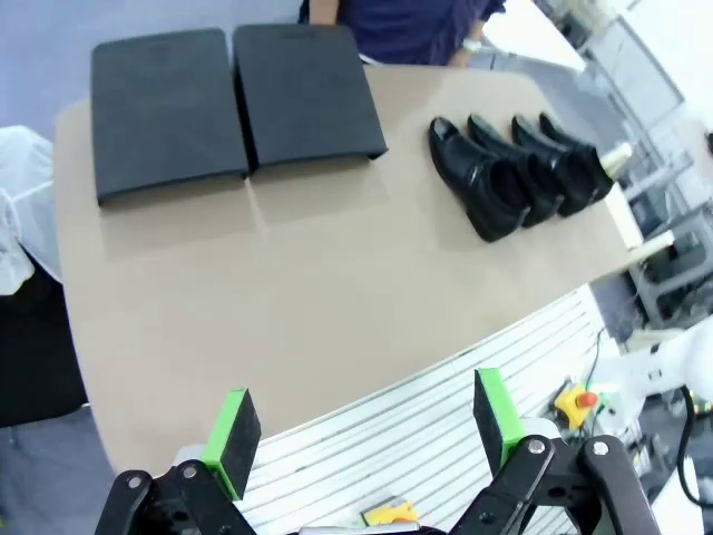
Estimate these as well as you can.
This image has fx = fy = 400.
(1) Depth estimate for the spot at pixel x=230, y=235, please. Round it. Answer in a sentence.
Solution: It's 55 centimetres away.
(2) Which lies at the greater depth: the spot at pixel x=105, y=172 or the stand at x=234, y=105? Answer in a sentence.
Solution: The stand at x=234, y=105 is the more distant one.
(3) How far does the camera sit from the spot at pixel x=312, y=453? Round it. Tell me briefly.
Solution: Estimated at 62 centimetres.
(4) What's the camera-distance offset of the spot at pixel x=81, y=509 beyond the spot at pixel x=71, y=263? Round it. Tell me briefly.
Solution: Something like 50 centimetres.
